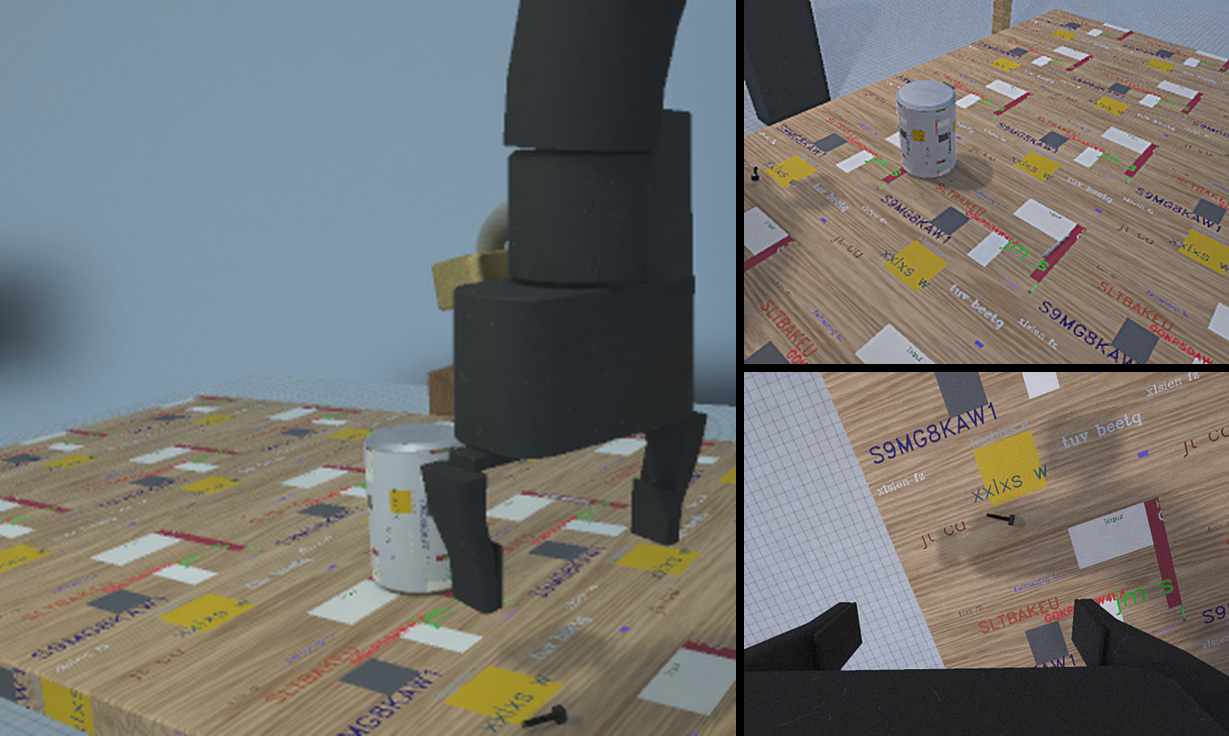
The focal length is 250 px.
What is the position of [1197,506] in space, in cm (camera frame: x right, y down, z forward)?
(18.4, -4.2, 21.8)

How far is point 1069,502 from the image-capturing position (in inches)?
8.55

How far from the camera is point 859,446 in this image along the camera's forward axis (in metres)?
0.208

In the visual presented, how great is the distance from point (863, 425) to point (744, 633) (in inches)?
58.04

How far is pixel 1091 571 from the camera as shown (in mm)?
228

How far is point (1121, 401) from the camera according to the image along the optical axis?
20.3 cm

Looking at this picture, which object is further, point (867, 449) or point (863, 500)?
point (863, 500)

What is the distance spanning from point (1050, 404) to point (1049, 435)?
2.4cm

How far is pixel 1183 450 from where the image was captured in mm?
210

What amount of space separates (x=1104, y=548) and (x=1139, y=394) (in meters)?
0.127

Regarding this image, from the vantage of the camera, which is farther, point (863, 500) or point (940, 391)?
point (863, 500)

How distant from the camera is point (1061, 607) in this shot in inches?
9.19

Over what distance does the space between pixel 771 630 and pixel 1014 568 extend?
4.664 ft

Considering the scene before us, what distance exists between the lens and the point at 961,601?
232 millimetres

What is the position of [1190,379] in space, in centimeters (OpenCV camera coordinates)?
(16.4, -14.0, 20.1)

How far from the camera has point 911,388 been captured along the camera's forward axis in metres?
0.201

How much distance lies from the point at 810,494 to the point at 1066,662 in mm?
1202

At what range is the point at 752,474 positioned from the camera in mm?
1040

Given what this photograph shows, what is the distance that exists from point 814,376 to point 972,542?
1.209 m

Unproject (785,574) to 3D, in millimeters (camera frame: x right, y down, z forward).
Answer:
(-891, 89, 1113)
